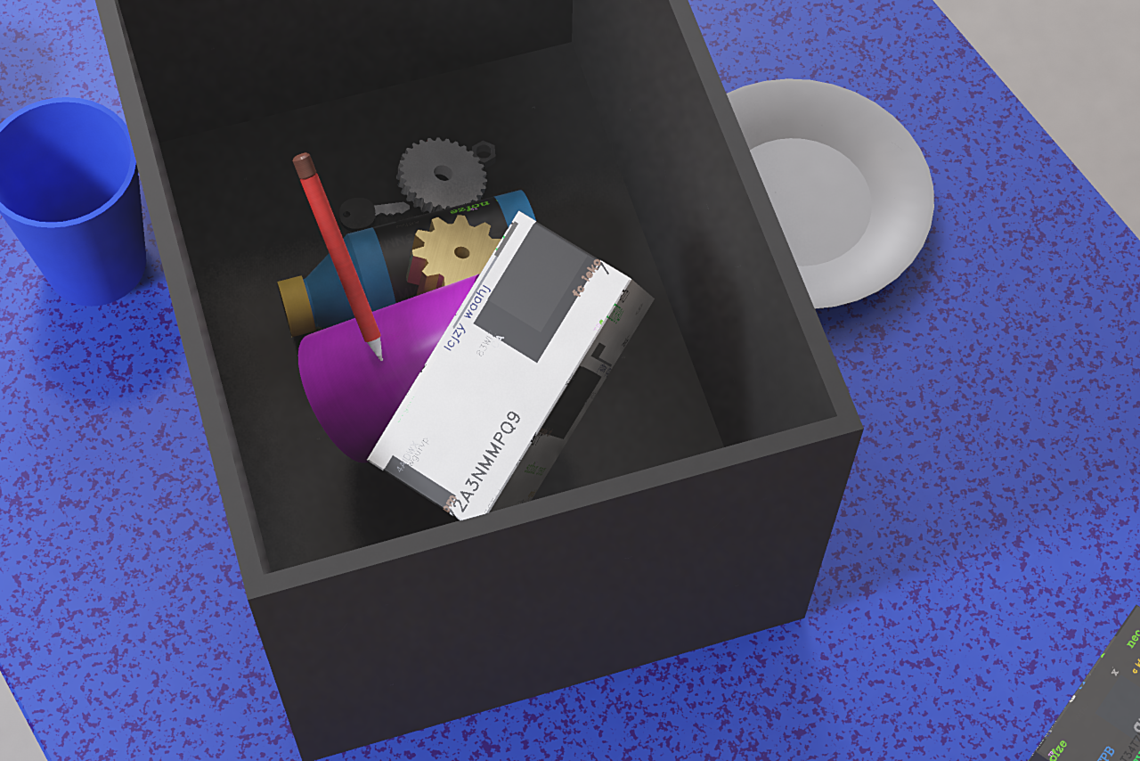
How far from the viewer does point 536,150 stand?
1.190m

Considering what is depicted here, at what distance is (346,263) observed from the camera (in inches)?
39.05

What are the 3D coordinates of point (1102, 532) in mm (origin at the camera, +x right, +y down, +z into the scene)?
(275, 78, 1091)

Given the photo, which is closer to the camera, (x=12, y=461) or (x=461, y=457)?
(x=461, y=457)

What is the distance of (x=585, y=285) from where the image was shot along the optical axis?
0.924 meters

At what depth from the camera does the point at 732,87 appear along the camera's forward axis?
121.5 centimetres

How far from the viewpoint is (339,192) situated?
117.6cm

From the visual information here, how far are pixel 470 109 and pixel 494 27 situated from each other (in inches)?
1.90

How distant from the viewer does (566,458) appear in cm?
110.3

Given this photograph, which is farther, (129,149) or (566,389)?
(129,149)

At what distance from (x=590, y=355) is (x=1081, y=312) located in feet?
1.139

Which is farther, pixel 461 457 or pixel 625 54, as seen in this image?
pixel 625 54

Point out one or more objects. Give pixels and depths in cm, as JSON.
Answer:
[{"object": "pen", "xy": [338, 251], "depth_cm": 98.9}, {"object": "key", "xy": [367, 213], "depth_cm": 116.6}]

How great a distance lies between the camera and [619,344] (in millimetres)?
976

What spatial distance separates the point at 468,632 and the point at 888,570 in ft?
0.822

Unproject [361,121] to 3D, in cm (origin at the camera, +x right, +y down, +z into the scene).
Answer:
(-11.8, -14.7, 119.7)

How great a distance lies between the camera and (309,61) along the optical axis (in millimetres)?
1166

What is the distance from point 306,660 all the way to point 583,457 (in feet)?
0.791
